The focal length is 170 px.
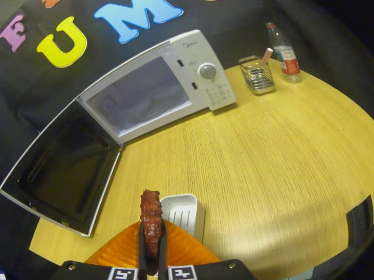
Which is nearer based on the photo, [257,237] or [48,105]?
[257,237]

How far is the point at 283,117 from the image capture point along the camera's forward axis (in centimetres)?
35.2

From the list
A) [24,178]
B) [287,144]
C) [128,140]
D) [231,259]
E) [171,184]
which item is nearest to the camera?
[231,259]

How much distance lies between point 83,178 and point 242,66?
530mm

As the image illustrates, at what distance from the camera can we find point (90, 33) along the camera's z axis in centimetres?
55.8

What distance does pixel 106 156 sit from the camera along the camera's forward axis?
434 mm

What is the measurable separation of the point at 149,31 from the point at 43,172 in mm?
733

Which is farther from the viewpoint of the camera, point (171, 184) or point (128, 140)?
point (128, 140)

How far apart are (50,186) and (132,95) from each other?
329 mm

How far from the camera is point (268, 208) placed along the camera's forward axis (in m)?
0.221

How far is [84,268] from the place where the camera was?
0.152 feet

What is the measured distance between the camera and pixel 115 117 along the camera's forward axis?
47.1cm

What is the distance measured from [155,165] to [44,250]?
49.7 cm

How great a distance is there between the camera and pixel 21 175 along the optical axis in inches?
6.88

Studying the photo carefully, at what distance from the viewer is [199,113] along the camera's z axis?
491 millimetres

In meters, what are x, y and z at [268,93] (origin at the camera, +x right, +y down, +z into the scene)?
(0.243, -0.158, 0.445)

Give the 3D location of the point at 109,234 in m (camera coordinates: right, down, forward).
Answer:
(-0.158, 0.233, 0.283)
